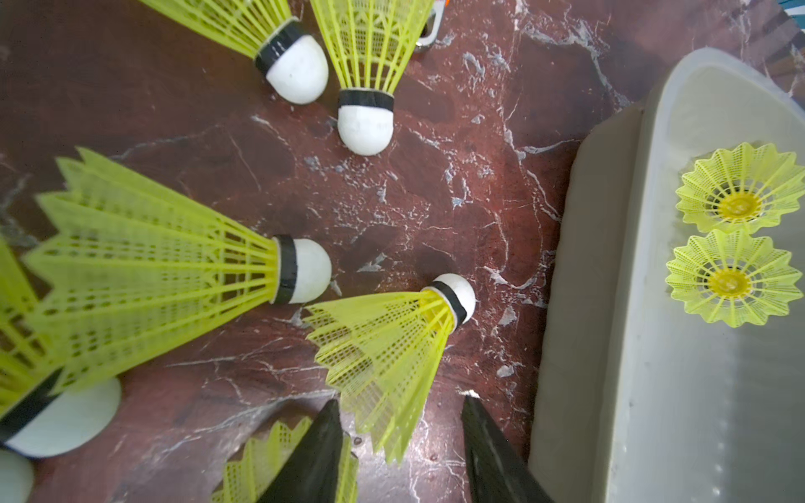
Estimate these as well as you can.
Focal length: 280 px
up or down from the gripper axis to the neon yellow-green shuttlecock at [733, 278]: down
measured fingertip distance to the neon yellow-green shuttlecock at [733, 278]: 0.296m
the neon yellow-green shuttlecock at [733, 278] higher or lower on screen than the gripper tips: higher
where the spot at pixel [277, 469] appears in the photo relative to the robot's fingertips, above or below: below
